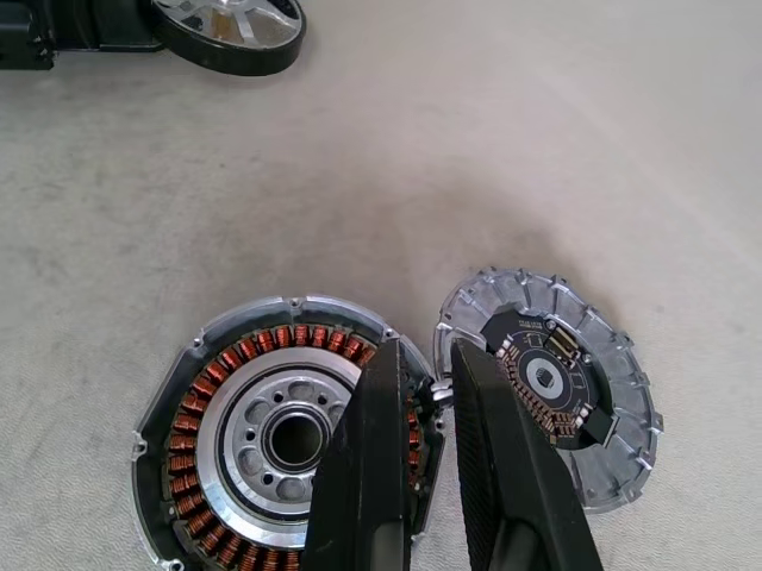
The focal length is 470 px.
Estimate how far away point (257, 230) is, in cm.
20.4
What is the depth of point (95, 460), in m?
0.156
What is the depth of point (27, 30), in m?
0.212
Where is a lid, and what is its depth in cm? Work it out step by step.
Position in the image: (573, 369)
Endpoints: (447, 297), (655, 456)
Span in the image = sqrt((655 - 447)^2 + (456 - 297)^2) = 262 px
True span: about 9.4 cm
Depth = focal length * true span / span in the image = 470 * 9.4 / 262 = 16.9 cm
